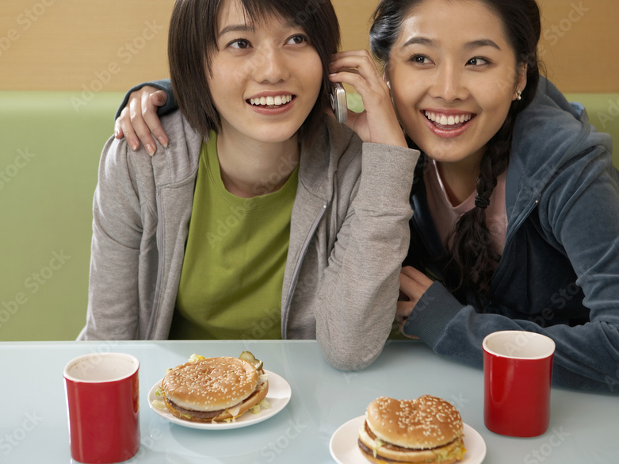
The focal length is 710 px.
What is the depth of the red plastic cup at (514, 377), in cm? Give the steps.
Edge pixels: (519, 331), (519, 437)
Physical size: about 12.3 cm
Size in pixels = 437 - 331 = 106 px
Distance from the camera = focal length * physical size / size in pixels = 710 * 12.3 / 106 = 82.4 cm
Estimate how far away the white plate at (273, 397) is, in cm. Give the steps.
Edge pixels: (149, 406), (291, 392)
Physical size: about 17.1 cm
Size in pixels = sqrt((291 - 149)^2 + (406 - 392)^2) = 143 px
Distance from the camera = focal length * physical size / size in pixels = 710 * 17.1 / 143 = 84.9 cm
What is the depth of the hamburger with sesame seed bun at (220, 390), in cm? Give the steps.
Edge pixels: (158, 392), (267, 377)
Physical size: about 13.0 cm
Size in pixels = sqrt((267 - 158)^2 + (392 - 377)^2) = 110 px
Distance from the camera = focal length * physical size / size in pixels = 710 * 13.0 / 110 = 83.9 cm
